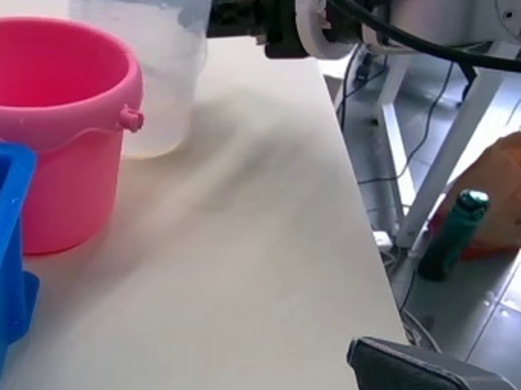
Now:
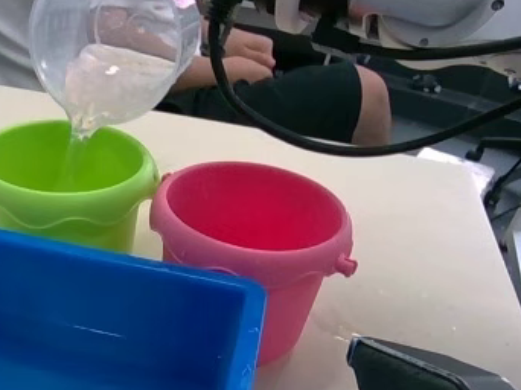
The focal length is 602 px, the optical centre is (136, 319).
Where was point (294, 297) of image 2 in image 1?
[80, 162]
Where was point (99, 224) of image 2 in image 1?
out of view
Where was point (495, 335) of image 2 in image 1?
[322, 190]
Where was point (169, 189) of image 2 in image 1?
out of view
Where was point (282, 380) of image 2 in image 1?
[94, 259]
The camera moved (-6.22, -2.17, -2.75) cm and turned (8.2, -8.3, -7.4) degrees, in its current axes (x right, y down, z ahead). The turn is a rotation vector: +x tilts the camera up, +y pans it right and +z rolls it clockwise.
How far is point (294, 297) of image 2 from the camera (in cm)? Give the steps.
In image 1: (80, 162)
Lens distortion: small
Corrected for the turn = (80, 162) rotated by (-8.2, 8.3, 7.4) degrees = (182, 251)
Disparity in x = 182 - 294 = -112 px
Pixels from centre = 182 - 136 = 46 px
Depth = (focal length * move right - pixels from centre * move ahead) / disparity = (602 * (-6.22) - 46 * (-2.75)) / (-112) = (-3744.44 - (-126.5)) / (-112) = -3617.94 / (-112) = 32.3 cm
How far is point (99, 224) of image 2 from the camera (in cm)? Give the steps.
In image 1: out of view, so can't triangulate
Estimated depth ~ 34.5 cm
